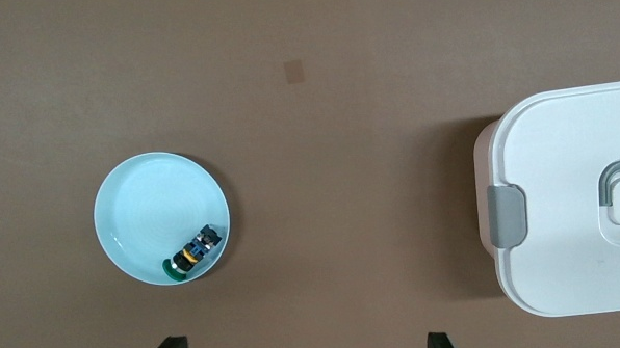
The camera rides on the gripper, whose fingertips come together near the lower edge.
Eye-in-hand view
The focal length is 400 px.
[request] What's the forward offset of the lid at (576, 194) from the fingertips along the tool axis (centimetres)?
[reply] 24.5
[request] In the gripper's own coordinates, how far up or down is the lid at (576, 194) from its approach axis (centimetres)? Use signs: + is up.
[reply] 3.5
